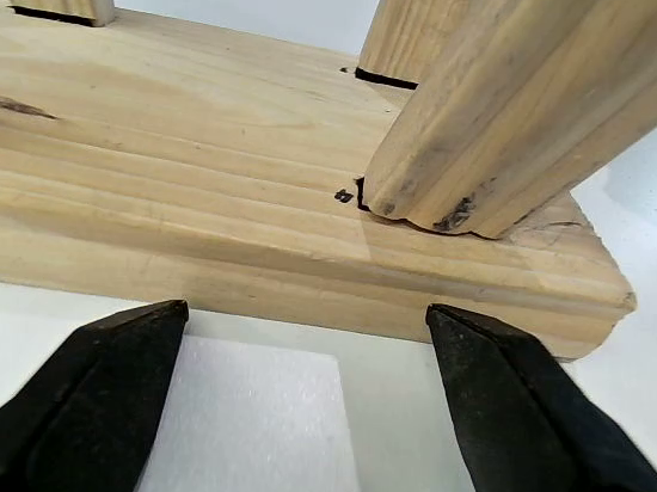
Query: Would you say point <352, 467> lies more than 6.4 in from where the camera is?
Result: no
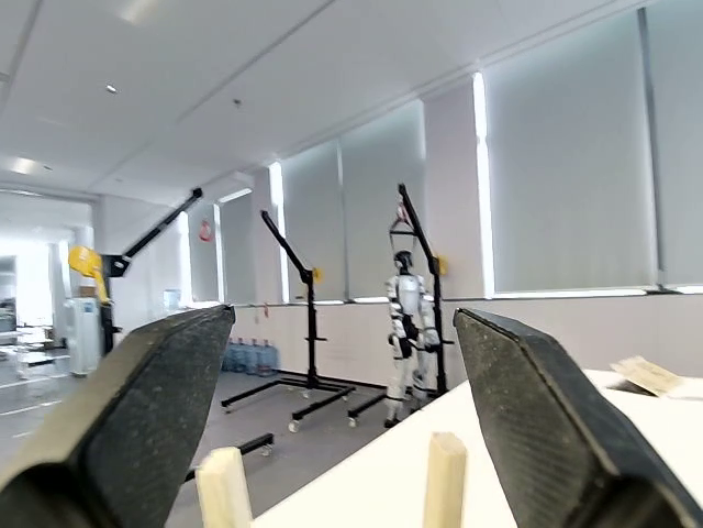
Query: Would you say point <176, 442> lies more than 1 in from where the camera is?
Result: yes
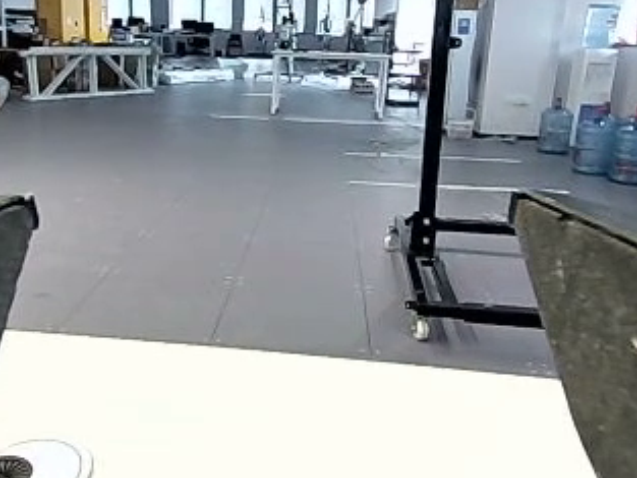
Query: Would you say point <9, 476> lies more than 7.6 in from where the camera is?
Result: yes
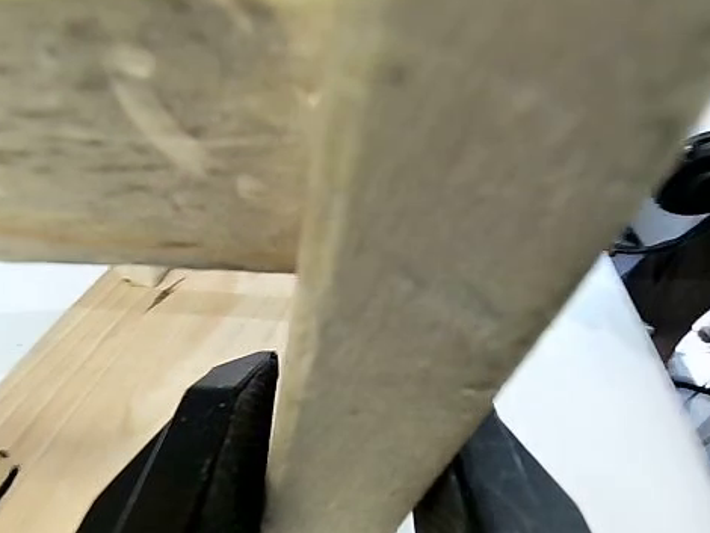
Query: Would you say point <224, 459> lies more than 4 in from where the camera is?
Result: no
